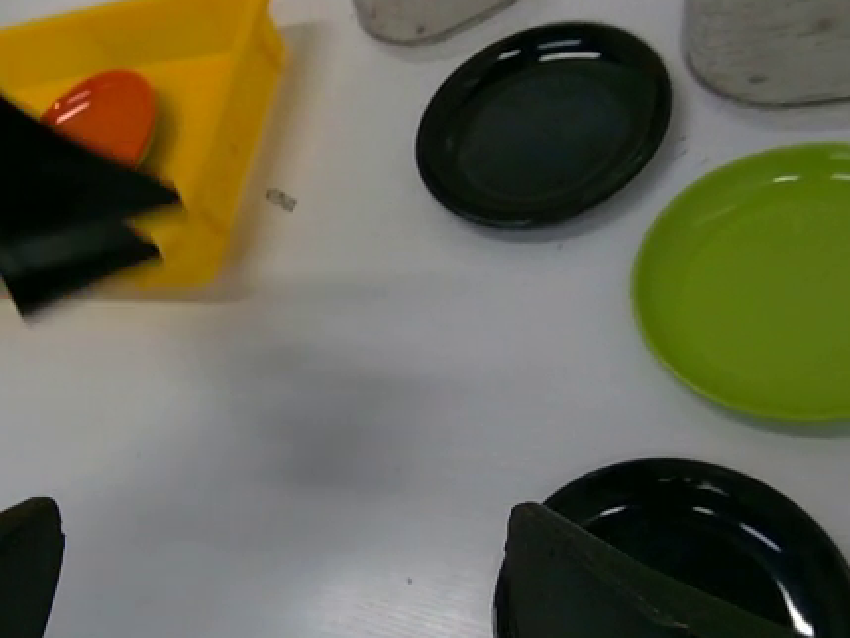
Q: If you kept only the pixel columns with index below width / 2, would the top green plate at pixel (x=779, y=282) still be visible?
A: no
Q: If the top green plate at pixel (x=779, y=282) gets towed away from the middle of the image, which side goes first, left or right?
A: right
